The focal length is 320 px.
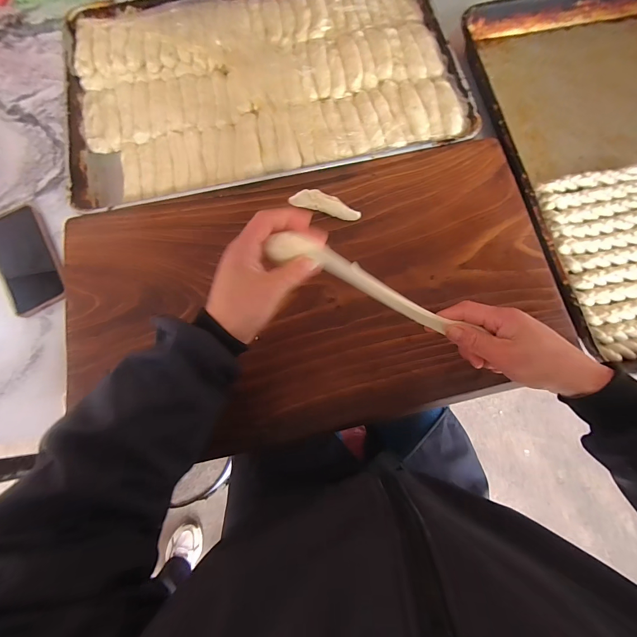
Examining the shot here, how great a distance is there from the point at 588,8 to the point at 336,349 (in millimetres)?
738

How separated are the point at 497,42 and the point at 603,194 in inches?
13.28

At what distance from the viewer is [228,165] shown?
1.612 feet

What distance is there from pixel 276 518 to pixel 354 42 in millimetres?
663

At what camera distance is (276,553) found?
0.639 ft

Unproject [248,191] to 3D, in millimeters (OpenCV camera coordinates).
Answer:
(-97, -176, 450)

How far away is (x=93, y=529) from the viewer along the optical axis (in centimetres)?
21.8

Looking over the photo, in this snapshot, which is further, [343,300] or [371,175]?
[371,175]

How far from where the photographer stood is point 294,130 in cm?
47.8

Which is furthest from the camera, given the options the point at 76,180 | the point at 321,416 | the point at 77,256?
the point at 76,180

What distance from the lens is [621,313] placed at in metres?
0.419

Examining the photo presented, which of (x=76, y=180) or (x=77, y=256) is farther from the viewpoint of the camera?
(x=76, y=180)

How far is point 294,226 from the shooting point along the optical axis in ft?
1.010

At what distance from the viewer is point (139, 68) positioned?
0.535m

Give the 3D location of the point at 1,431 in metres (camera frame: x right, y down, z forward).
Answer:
(-0.423, 0.150, 0.432)

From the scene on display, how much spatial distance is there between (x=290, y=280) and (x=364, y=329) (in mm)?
134

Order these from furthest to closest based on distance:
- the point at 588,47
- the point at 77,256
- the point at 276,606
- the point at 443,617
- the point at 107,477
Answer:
the point at 588,47 > the point at 77,256 > the point at 107,477 > the point at 276,606 > the point at 443,617

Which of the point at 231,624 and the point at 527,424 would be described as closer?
the point at 231,624

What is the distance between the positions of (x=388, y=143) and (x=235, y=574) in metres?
0.512

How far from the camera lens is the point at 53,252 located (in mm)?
474

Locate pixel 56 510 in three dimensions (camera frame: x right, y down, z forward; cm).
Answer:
(-17.4, 12.7, 21.4)

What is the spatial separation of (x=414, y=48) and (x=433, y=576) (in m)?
0.671

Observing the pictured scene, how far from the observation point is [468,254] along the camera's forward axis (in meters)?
0.411
